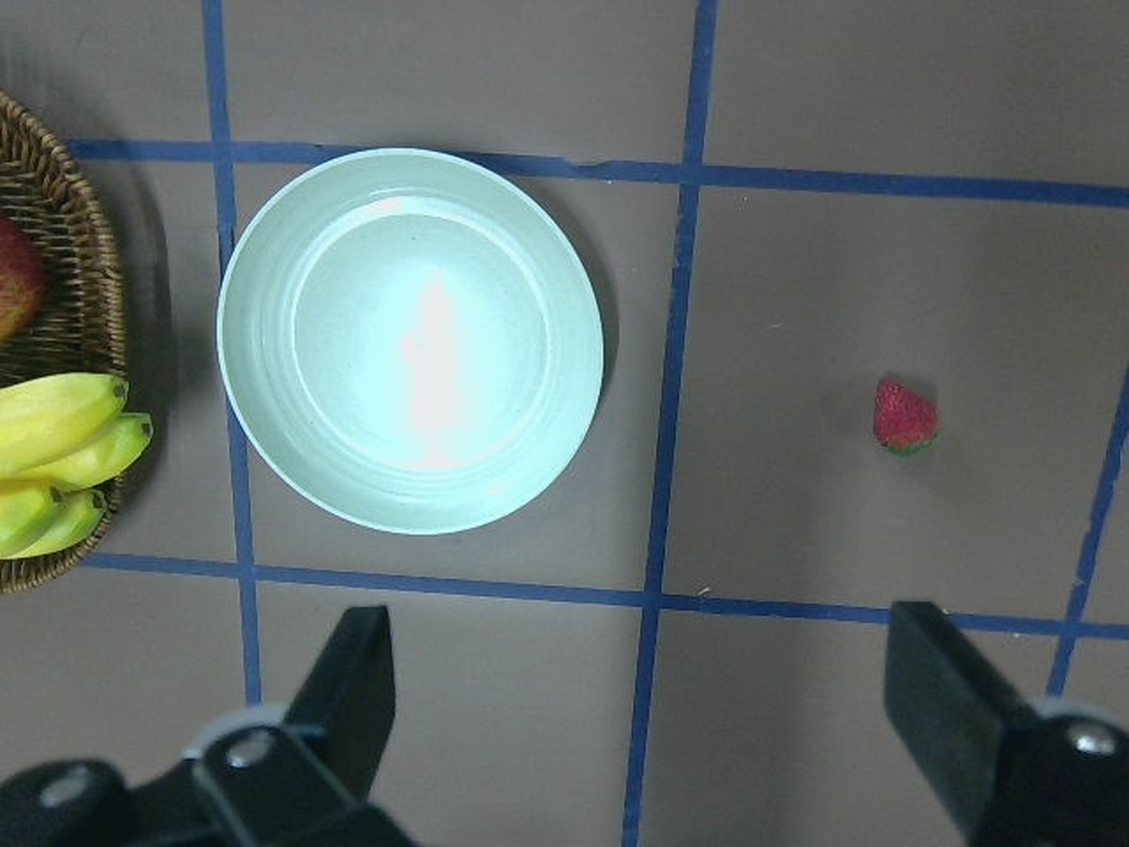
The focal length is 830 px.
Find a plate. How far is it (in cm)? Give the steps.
Pixel: (410, 336)
Endpoints: (217, 341), (600, 341)
Size in the image = 600 − 217 = 383 px
Physical size ≈ 19.4 cm
Depth = focal length × physical size ÷ size in the image = 830 × 19.4 ÷ 383 = 42.0 cm
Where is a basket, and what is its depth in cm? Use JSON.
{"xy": [76, 334], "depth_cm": 43.8}
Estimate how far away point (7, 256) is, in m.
0.390
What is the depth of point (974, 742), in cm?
11.1
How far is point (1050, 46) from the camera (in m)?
0.388
